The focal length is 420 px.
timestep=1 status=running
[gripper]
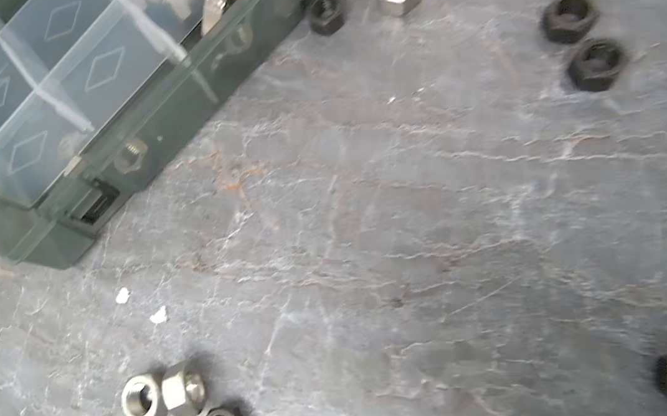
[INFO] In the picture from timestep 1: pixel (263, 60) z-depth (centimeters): 27.6
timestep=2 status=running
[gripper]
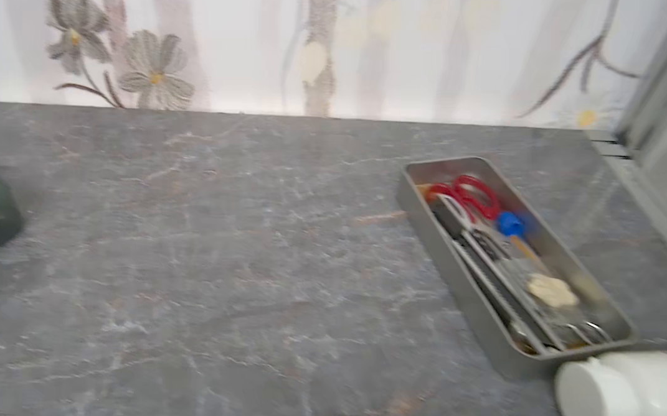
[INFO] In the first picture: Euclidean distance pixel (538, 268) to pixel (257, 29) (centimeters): 19.1
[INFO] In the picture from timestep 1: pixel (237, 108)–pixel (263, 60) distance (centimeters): 3.4
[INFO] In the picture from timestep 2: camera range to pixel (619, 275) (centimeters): 39.0
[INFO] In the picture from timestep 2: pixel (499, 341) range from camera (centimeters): 30.4
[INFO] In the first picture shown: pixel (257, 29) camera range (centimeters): 25.2
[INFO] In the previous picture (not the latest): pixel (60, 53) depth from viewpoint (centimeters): 28.5
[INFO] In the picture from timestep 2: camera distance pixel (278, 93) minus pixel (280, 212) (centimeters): 15.6
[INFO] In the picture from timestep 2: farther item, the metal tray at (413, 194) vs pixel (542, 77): pixel (542, 77)
